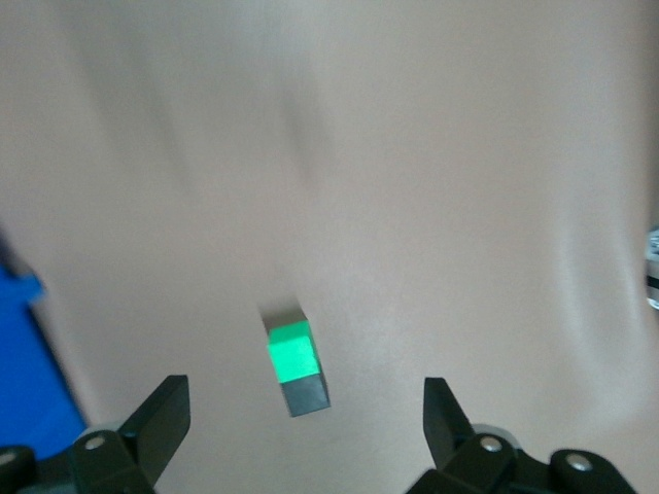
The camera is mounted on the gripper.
<question>What is the distance between the camera and the green cube at (291,347)?</question>
<answer>Somewhere near 30.1 cm.</answer>
<question>How wide is the green cube at (291,347), so I know how far to open the claw?</question>
<answer>3.4 cm</answer>
